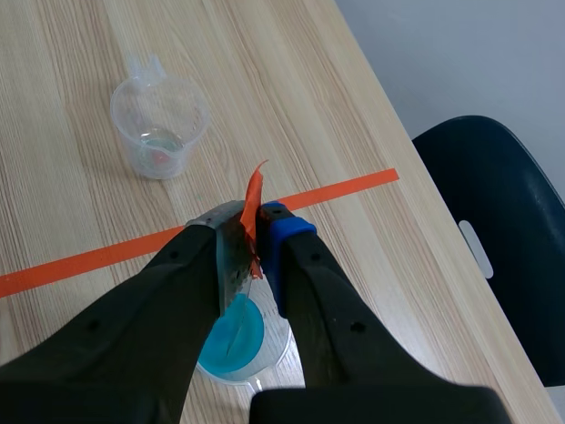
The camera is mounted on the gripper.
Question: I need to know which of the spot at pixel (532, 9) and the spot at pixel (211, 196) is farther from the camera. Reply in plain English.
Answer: The spot at pixel (532, 9) is further away.

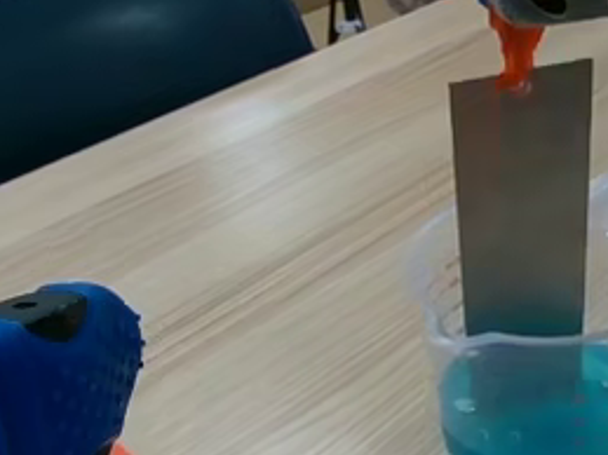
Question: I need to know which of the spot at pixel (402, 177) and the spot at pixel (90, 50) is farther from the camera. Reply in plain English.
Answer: The spot at pixel (90, 50) is further away.

